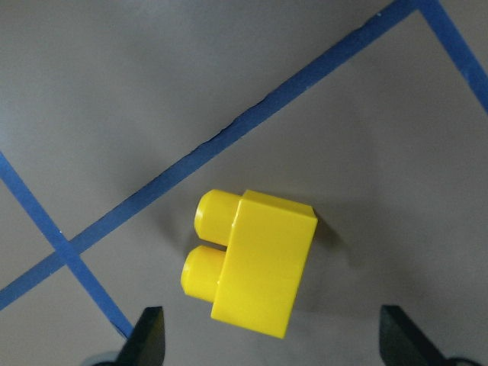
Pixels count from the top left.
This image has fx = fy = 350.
What forward advance puts the fingertips level with the yellow brick at 255,262 (cm)? Round it. Answer in a sentence. Answer: Depth-wise, along the approach, the yellow brick at 255,262 lies in front of the fingers by 1 centimetre.
Gripper-frame vertical error to the yellow brick at 255,262 (cm)? Round it. Answer in a sentence. Answer: The tool-frame vertical offset from the gripper line to the yellow brick at 255,262 comes out to 2 centimetres up.
